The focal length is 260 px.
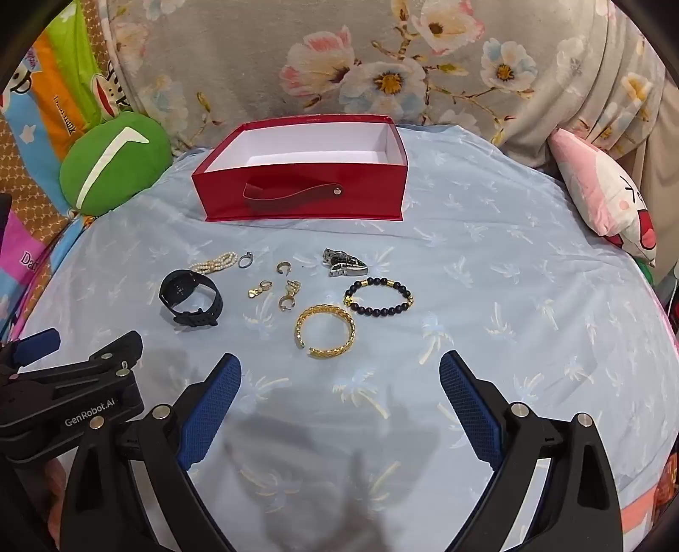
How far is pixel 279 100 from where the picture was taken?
53.6 cm

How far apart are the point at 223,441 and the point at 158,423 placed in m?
0.165

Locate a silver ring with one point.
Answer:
(244, 260)

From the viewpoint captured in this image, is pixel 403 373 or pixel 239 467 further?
pixel 403 373

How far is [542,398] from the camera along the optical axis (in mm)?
196

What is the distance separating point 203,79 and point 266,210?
0.487m

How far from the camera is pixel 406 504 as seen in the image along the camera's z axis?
15.0 centimetres

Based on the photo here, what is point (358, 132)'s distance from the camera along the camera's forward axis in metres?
0.496

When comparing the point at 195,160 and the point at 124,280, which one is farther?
the point at 195,160

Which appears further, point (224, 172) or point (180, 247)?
point (180, 247)

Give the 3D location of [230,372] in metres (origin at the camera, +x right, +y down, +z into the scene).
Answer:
(-0.046, 0.036, 0.098)

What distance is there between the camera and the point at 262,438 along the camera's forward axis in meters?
0.190

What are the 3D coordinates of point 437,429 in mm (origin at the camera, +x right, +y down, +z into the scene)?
(83, 124, 192)

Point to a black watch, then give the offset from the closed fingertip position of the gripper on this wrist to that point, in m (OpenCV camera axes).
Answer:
[190, 303], offset (-0.186, -0.014, 0.156)

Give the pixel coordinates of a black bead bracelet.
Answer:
(378,296)

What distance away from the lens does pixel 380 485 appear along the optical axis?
0.535 ft

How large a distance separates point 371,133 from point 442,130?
231 millimetres

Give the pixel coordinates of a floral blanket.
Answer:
[339,54]

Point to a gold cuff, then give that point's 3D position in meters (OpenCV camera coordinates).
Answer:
[326, 331], at (-0.015, 0.047, 0.262)

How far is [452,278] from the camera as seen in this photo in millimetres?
308

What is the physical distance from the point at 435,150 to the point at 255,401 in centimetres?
60.4

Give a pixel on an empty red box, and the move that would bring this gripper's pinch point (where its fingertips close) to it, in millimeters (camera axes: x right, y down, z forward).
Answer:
(302, 195), offset (-54, -158, 214)

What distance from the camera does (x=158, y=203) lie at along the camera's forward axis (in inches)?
18.20
